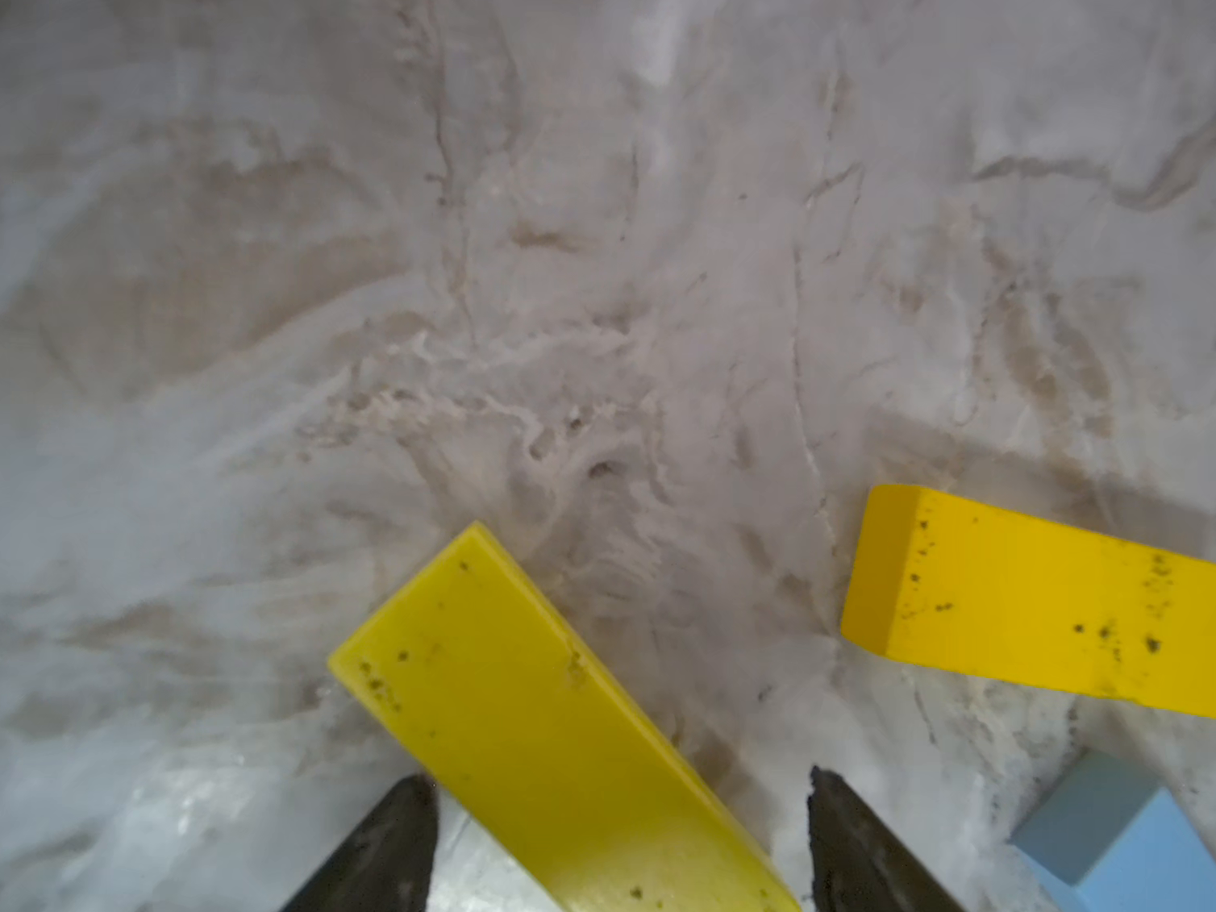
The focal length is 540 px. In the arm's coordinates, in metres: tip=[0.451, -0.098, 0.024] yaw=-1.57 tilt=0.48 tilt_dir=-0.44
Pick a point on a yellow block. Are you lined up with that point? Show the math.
Yellow block: at (560, 746)
Spot straight below the gripper: (620, 802)
Offset right in the image: about -0.011 m
Offset up in the image: about 0.011 m
Image right, in the arm's axes = (cos(yaw), sin(yaw)) = (cos(-1.57), sin(-1.57)) = (0.001, -1.000)
Image up, in the arm's axes = (-sin(yaw), cos(yaw)) = (1.000, 0.001)
Move = offset right * image right + offset up * image up = -0.011 * (0.001, -1.000) + 0.011 * (1.000, 0.001) = (0.011, 0.011) m
Goal = tip + move = (0.451, -0.098) + (0.011, 0.011) = (0.462, -0.087) m
Distance to move = sqrt(0.011^2 + 0.011^2) = 0.016 m
Lined up (within 0.02 m)? 0.016 < 0.02, so yes
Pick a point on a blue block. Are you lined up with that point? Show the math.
Blue block: at (1128, 855)
Spot straight below the gripper: (620, 802)
Offset right in the image: about 0.108 m
Offset up in the image: about -0.022 m
Image right, in the arm's axes = (cos(yaw), sin(yaw)) = (cos(-1.57), sin(-1.57)) = (0.001, -1.000)
Image up, in the arm's axes = (-sin(yaw), cos(yaw)) = (1.000, 0.001)
Move = offset right * image right + offset up * image up = 0.108 * (0.001, -1.000) + (-0.022) * (1.000, 0.001) = (-0.022, -0.108) m
Goal = tip + move = (0.451, -0.098) + (-0.022, -0.108) = (0.429, -0.206) m
Distance to move = sqrt((-0.022)^2 + (-0.108)^2) = 0.110 m
Lined up (within 0.02 m)? 0.110 >= 0.02, so no
